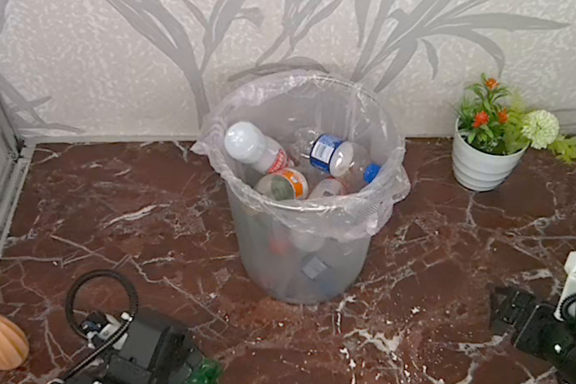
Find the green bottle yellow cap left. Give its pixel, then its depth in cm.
(209, 379), 87.6 cm
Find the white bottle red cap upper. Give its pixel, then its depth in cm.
(246, 141), 87.2 cm
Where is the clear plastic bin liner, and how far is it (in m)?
(278, 106), 0.936 m
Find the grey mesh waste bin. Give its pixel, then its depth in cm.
(299, 262), 91.8 cm
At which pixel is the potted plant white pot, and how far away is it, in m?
(475, 170), 1.094 m
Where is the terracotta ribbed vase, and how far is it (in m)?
(4, 344), 0.875 m
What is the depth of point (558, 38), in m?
1.099
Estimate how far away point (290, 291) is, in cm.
97.6
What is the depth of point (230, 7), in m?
1.043
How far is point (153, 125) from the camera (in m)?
1.254
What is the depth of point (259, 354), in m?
0.946
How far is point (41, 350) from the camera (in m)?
0.955
